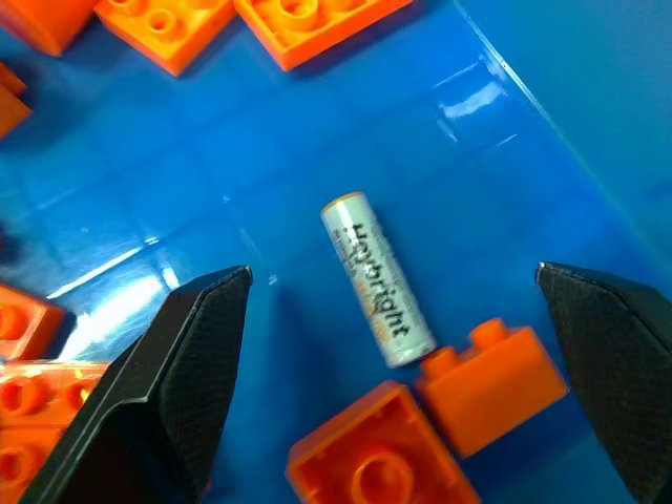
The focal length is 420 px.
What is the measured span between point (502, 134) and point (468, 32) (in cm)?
3.9

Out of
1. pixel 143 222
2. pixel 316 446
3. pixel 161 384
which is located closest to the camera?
pixel 161 384

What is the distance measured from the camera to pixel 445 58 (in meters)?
0.14

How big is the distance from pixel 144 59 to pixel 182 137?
3.1 cm

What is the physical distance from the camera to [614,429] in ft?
0.24

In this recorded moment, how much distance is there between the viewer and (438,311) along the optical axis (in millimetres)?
115

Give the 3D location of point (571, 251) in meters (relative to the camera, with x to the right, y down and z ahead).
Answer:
(0.071, 0.000, 0.121)

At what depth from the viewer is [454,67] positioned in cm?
13.6

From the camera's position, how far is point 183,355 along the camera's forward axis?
0.07 m

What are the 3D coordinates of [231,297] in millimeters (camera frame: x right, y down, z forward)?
(-21, 10, 88)

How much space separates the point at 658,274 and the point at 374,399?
0.293 ft

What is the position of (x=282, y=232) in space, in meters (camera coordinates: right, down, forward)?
(-0.014, -0.006, 0.120)

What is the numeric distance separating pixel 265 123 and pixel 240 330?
0.227 feet

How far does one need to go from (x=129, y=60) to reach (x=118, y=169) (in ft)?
0.12

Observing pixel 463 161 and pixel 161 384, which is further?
pixel 463 161

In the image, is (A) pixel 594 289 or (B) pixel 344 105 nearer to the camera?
(A) pixel 594 289

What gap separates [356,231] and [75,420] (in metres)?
0.07

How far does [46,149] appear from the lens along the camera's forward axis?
12.6 centimetres

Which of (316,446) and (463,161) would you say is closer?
(316,446)

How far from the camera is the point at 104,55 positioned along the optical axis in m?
0.13

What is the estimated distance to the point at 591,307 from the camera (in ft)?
0.27

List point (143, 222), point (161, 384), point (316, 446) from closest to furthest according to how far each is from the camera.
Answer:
point (161, 384) → point (316, 446) → point (143, 222)

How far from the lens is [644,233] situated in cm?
11.8
